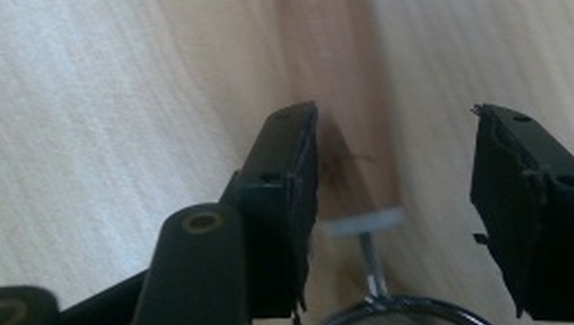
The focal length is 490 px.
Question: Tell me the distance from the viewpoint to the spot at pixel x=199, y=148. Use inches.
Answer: Roughly 5.4 in.

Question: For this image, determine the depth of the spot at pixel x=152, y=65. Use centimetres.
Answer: I'd estimate 13.6 cm.

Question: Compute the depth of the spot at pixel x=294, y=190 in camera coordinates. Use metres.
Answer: It's about 0.079 m away.

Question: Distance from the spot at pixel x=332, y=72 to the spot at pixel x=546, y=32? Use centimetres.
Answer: I get 6.9 cm.

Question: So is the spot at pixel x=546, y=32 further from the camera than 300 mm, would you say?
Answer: No.

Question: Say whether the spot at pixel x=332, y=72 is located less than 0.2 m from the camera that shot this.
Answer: Yes.

